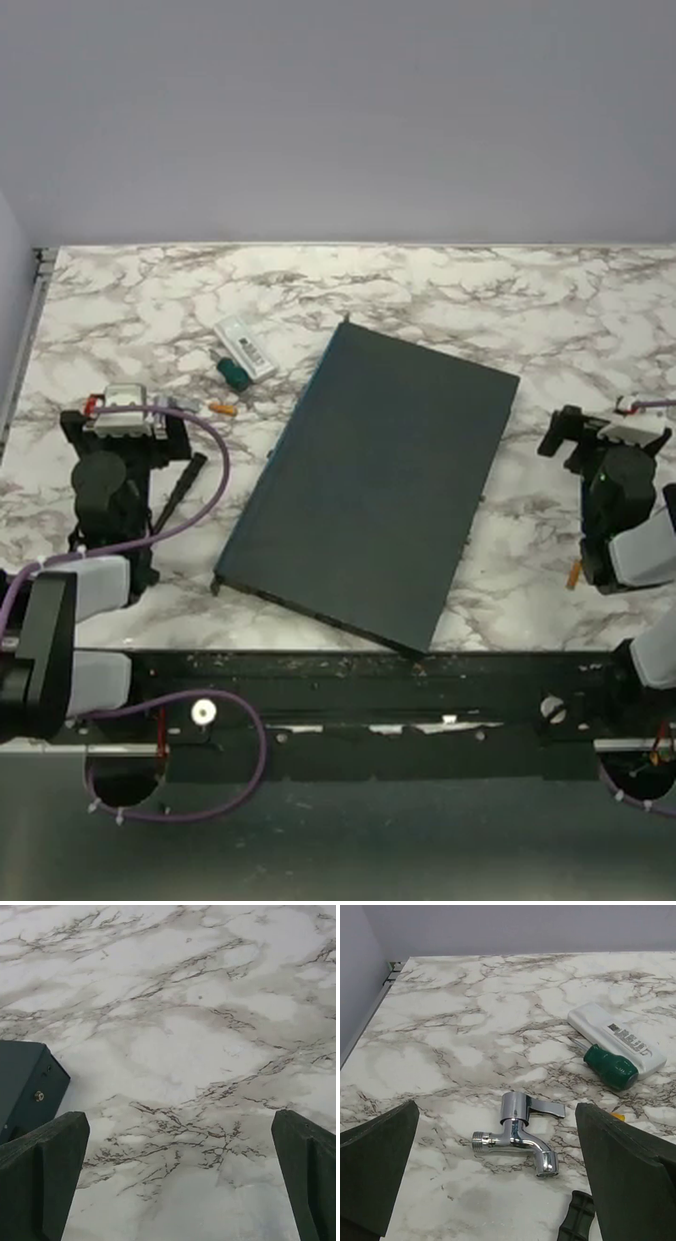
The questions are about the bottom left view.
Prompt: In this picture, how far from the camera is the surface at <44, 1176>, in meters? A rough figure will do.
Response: ~0.11 m.

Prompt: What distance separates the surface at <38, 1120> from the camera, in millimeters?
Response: ~225 mm.

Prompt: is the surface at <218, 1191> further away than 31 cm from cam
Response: No.

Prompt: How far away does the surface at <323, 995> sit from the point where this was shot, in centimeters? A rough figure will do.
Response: ~26 cm.

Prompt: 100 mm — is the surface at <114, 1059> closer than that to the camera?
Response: No.

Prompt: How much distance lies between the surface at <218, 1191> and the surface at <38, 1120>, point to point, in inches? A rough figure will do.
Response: ~5 in.

